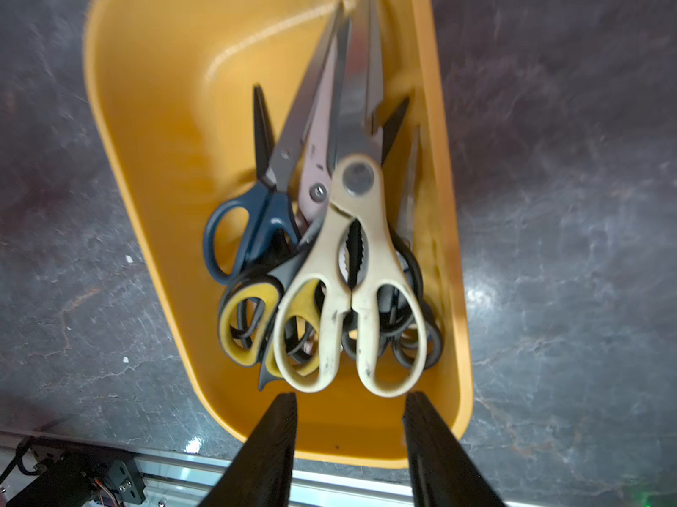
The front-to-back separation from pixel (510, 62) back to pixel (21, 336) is 22cm.
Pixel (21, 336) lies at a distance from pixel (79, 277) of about 16cm.
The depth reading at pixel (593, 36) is 13cm.
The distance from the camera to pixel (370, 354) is 15cm.
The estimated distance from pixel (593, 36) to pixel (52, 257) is 46cm.
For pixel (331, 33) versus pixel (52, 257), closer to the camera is pixel (331, 33).
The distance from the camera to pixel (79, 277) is 30cm.
